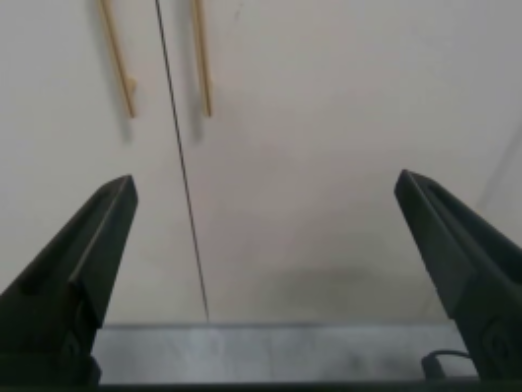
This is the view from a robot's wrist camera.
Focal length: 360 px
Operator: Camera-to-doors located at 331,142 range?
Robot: About 42.5 cm.
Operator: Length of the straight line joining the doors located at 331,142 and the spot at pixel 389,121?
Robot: About 6.9 cm.
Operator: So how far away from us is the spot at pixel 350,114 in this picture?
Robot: About 40.2 cm.
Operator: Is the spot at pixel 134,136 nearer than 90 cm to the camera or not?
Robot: Yep.
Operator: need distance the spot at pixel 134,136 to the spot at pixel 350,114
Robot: About 24.8 cm.
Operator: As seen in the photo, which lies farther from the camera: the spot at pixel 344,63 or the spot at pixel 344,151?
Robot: The spot at pixel 344,151.
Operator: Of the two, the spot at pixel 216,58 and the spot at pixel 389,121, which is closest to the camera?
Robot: The spot at pixel 216,58.
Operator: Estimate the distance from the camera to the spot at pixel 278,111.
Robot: About 39.3 cm.
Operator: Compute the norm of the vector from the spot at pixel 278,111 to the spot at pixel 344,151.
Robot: About 10.0 cm.
